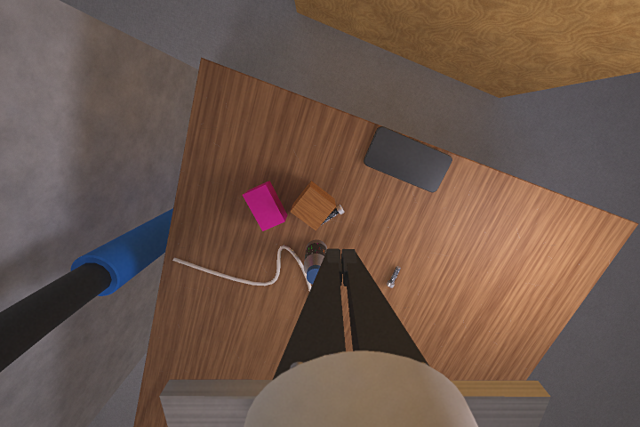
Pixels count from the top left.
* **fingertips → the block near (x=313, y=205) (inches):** 10.7
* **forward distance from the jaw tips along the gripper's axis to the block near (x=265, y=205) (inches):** 11.0
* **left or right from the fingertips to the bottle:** left
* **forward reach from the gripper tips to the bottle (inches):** 9.4
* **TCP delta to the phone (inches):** 5.3 right, 0.7 up, 12.6 forward
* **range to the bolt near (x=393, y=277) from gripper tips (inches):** 15.7
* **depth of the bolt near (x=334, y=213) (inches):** 19.4
